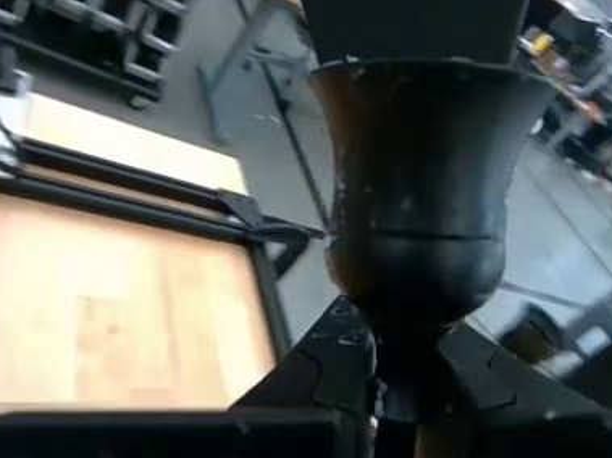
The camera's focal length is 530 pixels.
<question>Depth of the spot at pixel [588, 242] from the viewer, in m? Roughly is fine. Tell me briefly.</question>
<answer>The depth of the spot at pixel [588, 242] is 5.0 metres.</answer>
<question>Estimate how far from the lens the spot at pixel [603, 197] is. Use m. Roughly is fine. Answer in a sentence.</question>
<answer>Looking through the camera, the spot at pixel [603, 197] is about 5.5 metres away.</answer>
<question>Distance of the spot at pixel [588, 242] relative to the spot at pixel [449, 152], in m? Roughly is fine. Answer in a sentence.</question>
<answer>The 3D distance between the spot at pixel [449, 152] and the spot at pixel [588, 242] comes to 5.6 metres.</answer>
